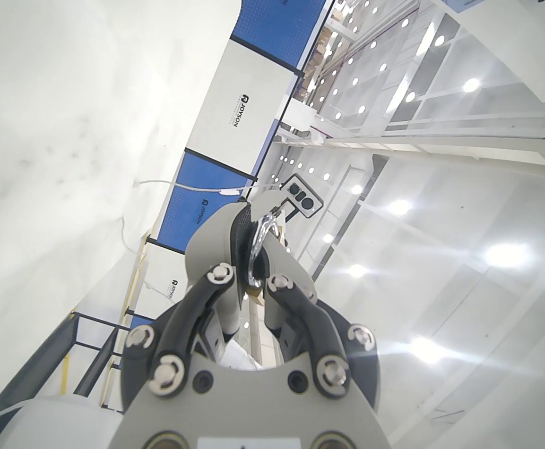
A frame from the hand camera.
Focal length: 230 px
How far would I have to move to get from pixel (393,404) to the silver shackle @ (263,232) in a straight line? (in feet) A rough figure will do.
15 ft
Find the distance between pixel (383,67) and pixel (387,299). (in feet) A rough figure will do.
16 ft
From this vantage point, how far off is pixel (460,185)? (in feet) A rough figure will do.
11 ft
depth from camera for pixel (390,309)
(in feet) A rough figure will do.
13 ft
